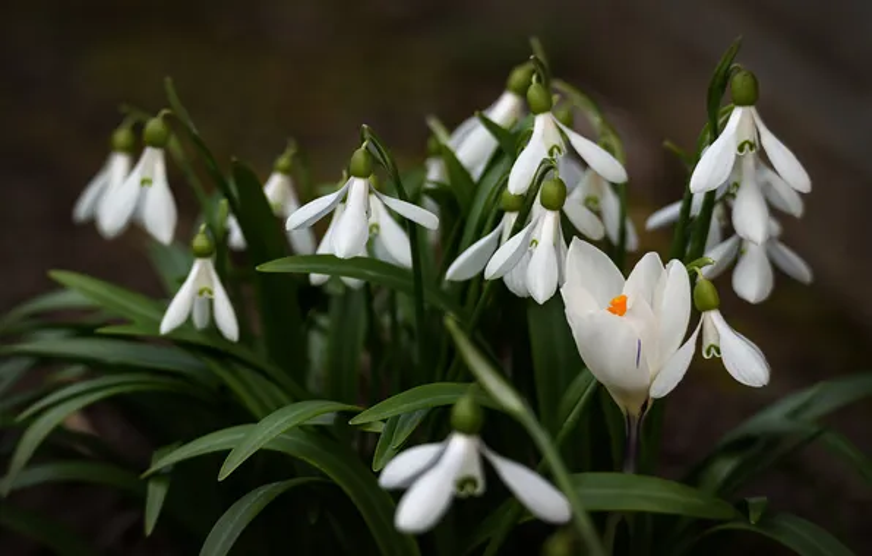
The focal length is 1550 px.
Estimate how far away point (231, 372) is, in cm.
45.5
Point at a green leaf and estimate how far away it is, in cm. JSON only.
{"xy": [362, 272], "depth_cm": 42.1}
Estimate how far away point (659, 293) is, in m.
0.372
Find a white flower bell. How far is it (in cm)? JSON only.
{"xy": [463, 477], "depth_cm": 31.9}
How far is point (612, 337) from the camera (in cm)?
35.7
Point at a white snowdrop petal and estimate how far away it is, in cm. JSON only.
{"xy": [531, 489], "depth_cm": 31.2}
